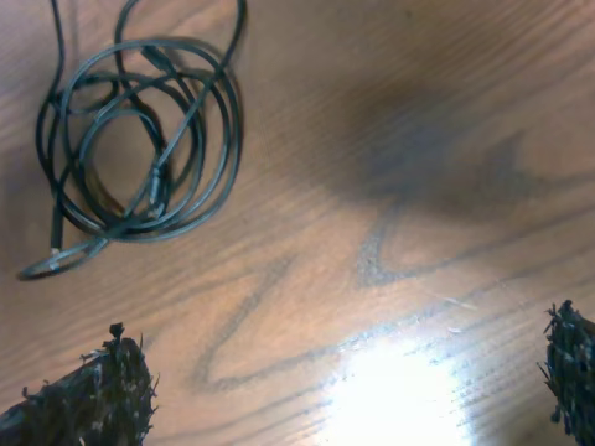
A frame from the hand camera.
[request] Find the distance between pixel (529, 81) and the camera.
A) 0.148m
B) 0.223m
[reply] B
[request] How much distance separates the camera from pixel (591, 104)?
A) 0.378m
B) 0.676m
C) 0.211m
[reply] C
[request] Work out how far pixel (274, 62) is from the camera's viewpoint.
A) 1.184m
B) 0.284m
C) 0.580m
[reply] B
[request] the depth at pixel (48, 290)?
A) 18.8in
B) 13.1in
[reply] B
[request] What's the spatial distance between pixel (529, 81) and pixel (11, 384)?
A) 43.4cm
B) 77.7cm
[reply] A
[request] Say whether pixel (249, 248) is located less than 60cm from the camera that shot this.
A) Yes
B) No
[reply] A
